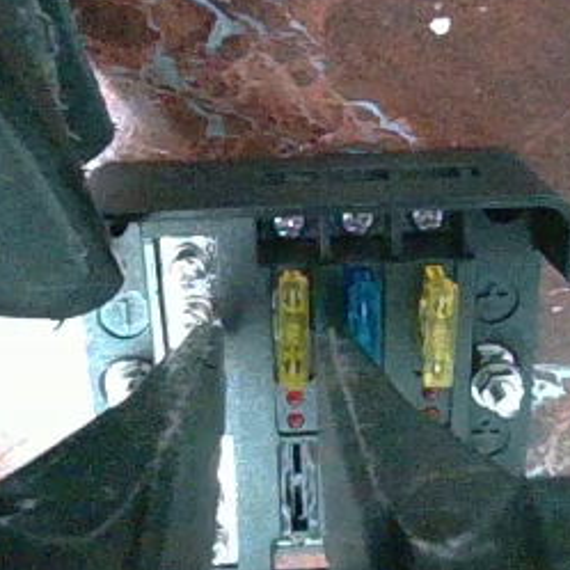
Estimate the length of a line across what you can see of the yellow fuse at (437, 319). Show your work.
True size ~ 2.2 cm
Endpoints: (435, 388), (440, 267)
Apparent size = sqrt((440 - 435)**2 + (388 - 267)**2) = 121 px
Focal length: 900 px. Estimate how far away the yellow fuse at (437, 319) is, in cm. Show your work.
Depth = focal length * true size / apparent size = 900 * 2.2 / 121 = 16.4 cm
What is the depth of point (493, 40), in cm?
16.6
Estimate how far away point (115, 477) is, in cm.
8.2
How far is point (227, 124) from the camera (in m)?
0.17
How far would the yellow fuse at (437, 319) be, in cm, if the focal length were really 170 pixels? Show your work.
Depth = focal length * true size / apparent size = 170 * 2.2 / 121 = 3.1 cm
